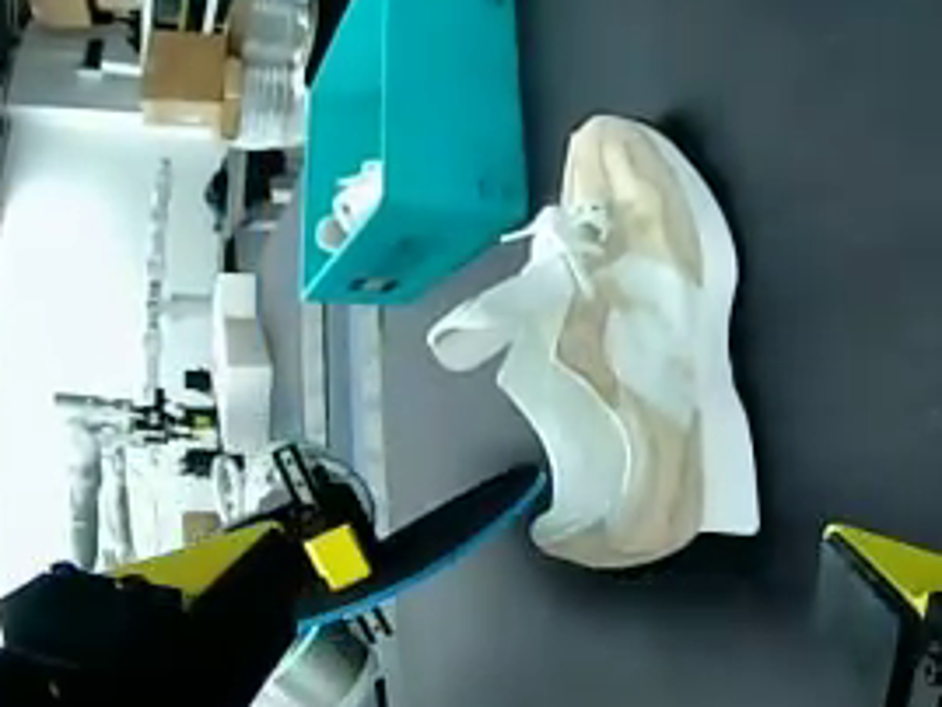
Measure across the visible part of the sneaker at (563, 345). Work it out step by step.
Real size ≈ 16.5 cm
Opposite edges: (436, 356), (726, 332)
Size in pixels = √((726 − 436)² + (356 − 332)²) = 291 px
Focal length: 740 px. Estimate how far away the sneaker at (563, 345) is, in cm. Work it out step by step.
Distance = focal length × real size / size in pixels = 740 × 16.5 / 291 = 42.0 cm
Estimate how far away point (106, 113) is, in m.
4.43
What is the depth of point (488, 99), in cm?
67.2
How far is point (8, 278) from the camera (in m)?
3.99
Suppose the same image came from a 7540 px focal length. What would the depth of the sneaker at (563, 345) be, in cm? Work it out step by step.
Distance = focal length × real size / size in pixels = 7540 × 16.5 / 291 = 427.5 cm
